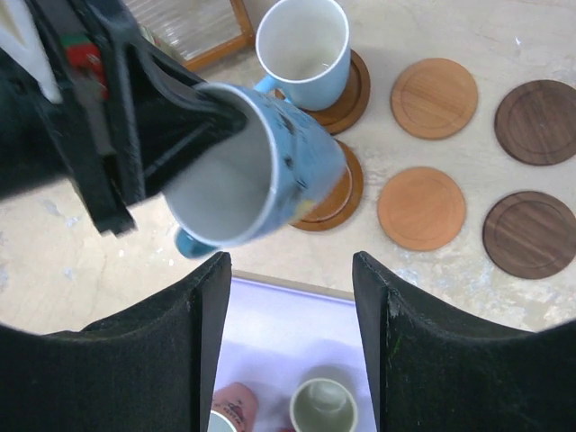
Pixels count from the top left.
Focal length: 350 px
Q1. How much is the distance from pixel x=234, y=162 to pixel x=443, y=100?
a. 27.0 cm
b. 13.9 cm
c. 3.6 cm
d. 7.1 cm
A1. a

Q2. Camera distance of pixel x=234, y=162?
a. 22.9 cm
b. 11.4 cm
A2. a

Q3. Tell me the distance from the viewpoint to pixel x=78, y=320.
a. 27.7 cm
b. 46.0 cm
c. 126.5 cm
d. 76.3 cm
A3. b

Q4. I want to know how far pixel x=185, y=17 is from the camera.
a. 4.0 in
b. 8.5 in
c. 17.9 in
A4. c

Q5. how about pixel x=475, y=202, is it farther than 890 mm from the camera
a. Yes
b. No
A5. b

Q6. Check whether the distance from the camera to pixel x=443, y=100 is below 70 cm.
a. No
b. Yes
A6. b

